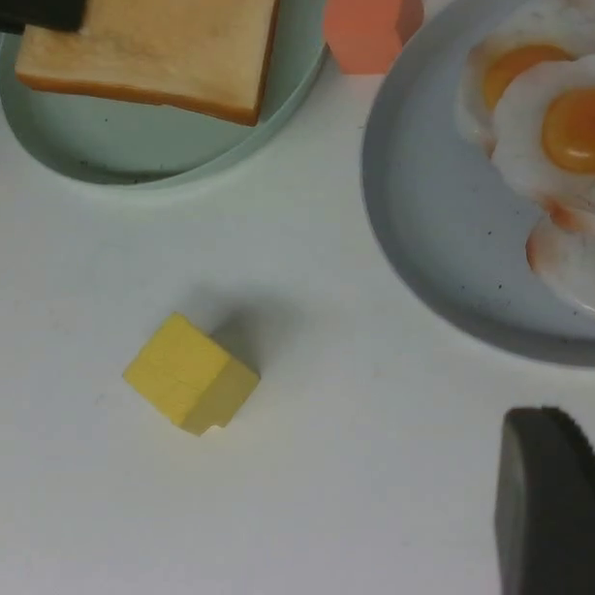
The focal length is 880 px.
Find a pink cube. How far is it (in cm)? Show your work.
Location: (372, 15)
Opposite edges: (324, 19), (424, 15)
Span in the image = sqrt((424 - 324)^2 + (19 - 15)^2) = 100 px
True span: about 4.7 cm
Distance = focal length * true span / span in the image = 880 * 4.7 / 100 = 41.4 cm
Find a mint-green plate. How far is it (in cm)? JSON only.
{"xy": [109, 142], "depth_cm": 44.9}
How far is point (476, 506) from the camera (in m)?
0.325
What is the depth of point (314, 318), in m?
0.377
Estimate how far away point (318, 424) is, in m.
0.358
